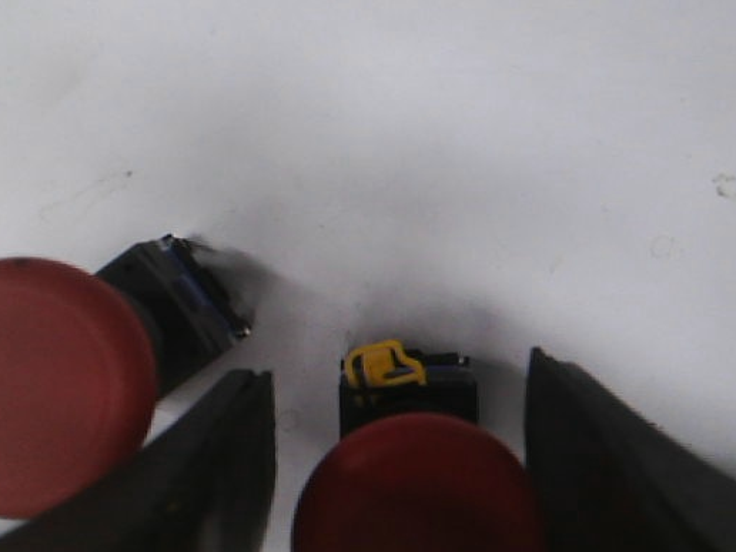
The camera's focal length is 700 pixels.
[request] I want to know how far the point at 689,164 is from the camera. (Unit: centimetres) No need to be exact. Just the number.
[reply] 18
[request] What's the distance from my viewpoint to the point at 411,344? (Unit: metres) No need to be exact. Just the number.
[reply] 0.18
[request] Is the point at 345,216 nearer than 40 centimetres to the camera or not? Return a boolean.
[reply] true
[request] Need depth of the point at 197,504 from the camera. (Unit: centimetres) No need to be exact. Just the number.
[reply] 9
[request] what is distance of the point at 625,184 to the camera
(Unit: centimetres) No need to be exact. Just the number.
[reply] 18
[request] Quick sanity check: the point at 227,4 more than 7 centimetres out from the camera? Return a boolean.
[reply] true
